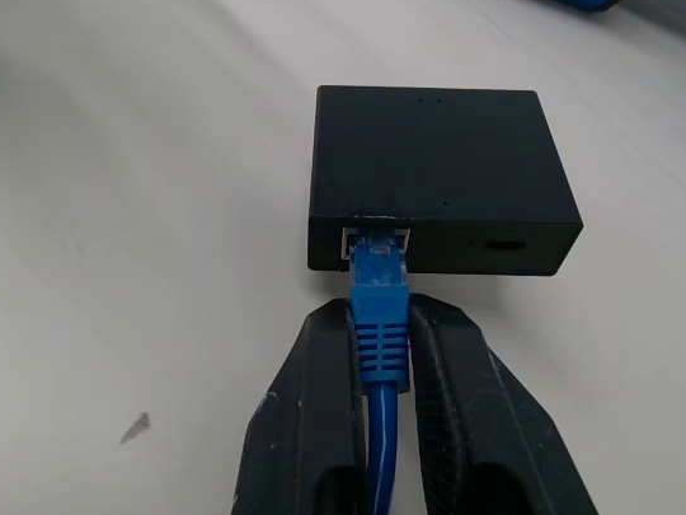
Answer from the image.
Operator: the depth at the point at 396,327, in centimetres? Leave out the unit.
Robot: 9.2
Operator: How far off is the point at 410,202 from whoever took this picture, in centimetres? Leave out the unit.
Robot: 10.4
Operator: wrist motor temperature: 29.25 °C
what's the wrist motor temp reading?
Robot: The wrist motor temperature is 29.25 °C.
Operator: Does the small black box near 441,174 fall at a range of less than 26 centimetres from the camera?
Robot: Yep
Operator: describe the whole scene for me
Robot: A black box sits on a white surface with a blue network cable's plug at a port on its front side. Two dark gripper fingers are on either side of the plug. There's a dark smudge on the surface at the lower left and part of a blue and black object at the top right edge.
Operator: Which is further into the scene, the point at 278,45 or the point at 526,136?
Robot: point at 278,45
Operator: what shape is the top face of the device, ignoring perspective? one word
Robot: Rectangular
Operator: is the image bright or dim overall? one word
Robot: Bright
